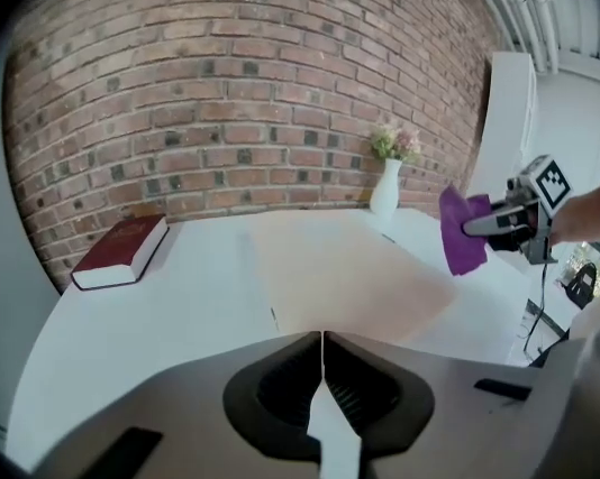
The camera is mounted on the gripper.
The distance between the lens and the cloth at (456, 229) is 210 mm.
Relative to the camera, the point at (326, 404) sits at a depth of 127 mm.
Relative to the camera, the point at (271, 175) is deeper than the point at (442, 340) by 339 mm.
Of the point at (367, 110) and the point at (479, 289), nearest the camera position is the point at (479, 289).
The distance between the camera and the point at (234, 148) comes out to 443 mm.
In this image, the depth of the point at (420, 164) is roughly 689 mm.
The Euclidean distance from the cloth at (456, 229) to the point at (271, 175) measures 490 mm.
